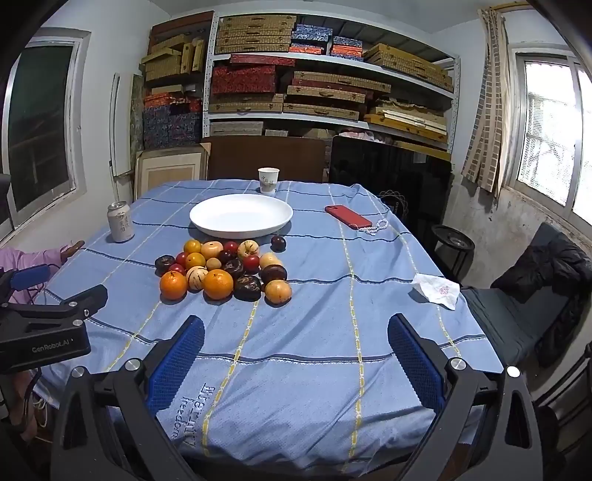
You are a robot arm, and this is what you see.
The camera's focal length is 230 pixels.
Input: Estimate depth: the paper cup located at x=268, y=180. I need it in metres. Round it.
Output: The paper cup located at x=268, y=180 is at a depth of 0.74 metres.
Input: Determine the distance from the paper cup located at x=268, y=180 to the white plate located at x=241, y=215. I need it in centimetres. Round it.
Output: The straight-line distance between the paper cup located at x=268, y=180 and the white plate located at x=241, y=215 is 22 centimetres.
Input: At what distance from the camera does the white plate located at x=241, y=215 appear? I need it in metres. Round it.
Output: From where the picture was taken, the white plate located at x=241, y=215 is about 0.58 metres away.
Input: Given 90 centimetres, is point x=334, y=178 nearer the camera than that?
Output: no
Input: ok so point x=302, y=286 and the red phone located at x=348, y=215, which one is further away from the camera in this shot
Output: Comparing how far point x=302, y=286 and the red phone located at x=348, y=215 are from the camera, the farther is the red phone located at x=348, y=215.
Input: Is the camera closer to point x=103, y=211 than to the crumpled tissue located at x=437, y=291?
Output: no
